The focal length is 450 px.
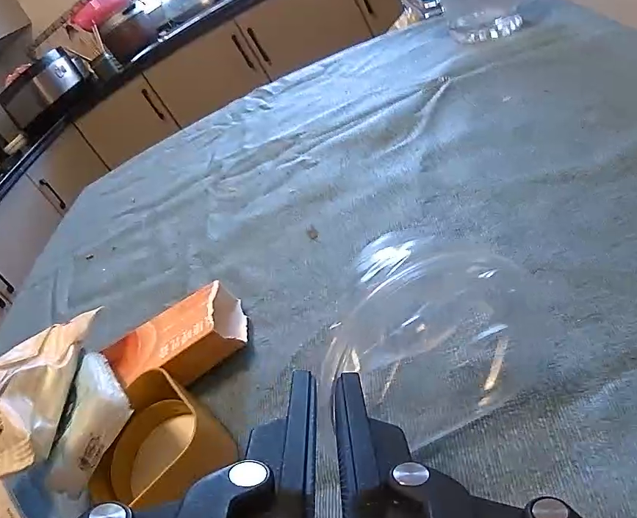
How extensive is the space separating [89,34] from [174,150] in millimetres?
1532

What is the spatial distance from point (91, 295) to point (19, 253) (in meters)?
0.992

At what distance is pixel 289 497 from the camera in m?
0.076

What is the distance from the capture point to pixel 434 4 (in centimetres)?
41.8

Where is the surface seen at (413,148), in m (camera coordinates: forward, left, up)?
(0.296, -0.065, 0.076)

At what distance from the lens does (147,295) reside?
31.4cm

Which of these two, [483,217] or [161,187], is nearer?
[483,217]

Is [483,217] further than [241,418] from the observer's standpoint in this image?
Yes

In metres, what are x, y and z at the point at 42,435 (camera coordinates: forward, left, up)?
(0.148, 0.112, -0.071)

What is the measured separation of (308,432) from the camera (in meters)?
0.096

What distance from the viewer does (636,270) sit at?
0.514 ft

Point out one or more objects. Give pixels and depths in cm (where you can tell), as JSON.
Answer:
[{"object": "yellow container", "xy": [164, 450]}, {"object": "clear plastic dome lid", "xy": [421, 325]}, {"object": "orange carton", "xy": [186, 333], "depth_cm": 21.9}]

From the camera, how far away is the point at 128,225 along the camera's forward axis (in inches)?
16.95

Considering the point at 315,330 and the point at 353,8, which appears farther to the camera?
the point at 353,8

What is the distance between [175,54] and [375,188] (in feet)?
4.402

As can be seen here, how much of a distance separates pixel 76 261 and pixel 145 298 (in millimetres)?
184

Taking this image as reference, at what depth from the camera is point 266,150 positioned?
0.399m

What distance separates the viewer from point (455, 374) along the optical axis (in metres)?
0.166
